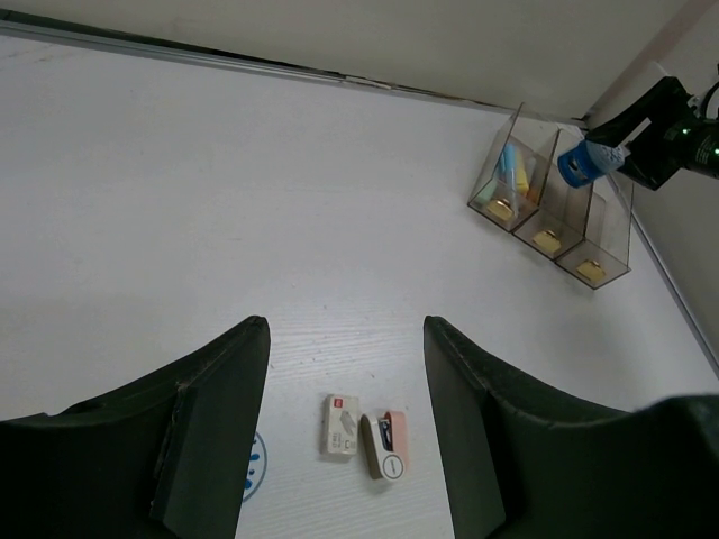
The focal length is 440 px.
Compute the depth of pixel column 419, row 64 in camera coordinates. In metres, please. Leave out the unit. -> 0.722
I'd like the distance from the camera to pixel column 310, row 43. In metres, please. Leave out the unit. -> 0.642
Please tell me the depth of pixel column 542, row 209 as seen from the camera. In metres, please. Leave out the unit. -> 0.604
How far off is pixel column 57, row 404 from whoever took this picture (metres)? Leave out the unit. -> 0.350
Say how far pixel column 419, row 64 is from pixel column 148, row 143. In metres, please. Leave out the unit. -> 0.451
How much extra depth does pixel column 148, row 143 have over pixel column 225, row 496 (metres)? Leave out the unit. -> 0.397
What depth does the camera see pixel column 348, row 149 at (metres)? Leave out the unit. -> 0.611
